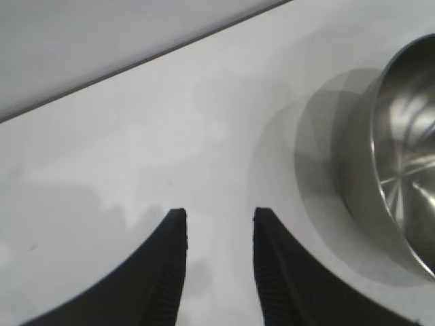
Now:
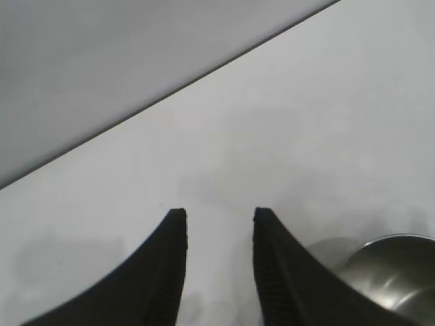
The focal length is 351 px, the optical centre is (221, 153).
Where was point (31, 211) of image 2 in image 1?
[5, 171]
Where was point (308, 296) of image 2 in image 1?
on the gripper
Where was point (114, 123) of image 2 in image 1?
[121, 69]
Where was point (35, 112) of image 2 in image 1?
[18, 35]
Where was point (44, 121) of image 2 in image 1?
[30, 51]
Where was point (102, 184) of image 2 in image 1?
[100, 145]
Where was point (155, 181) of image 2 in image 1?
[168, 149]
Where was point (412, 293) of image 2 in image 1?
out of view
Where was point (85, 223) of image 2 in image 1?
[75, 194]
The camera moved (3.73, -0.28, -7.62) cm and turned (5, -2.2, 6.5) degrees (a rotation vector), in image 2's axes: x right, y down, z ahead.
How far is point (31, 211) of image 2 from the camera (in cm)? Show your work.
Same point in image 1: (5, 171)
Lens distortion: small
With the camera's turn undone = (5, 171) rotated by (-5, 2.2, -6.5) degrees = (26, 225)
Parallax in y = 225 - 211 = 14 px
Pixels from centre = 225 - 153 = 72 px
Depth = (focal length * move down - pixels from centre * move ahead) / parallax = (351 * (-0.28) - 72 * (-7.62)) / 14 = (-98.28 - (-548.64)) / 14 = 450.36 / 14 = 32.2 cm
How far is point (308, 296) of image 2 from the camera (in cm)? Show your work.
Same point in image 1: it moves with the camera, so can't triangulate
Depth by eye ~ 7.2 cm
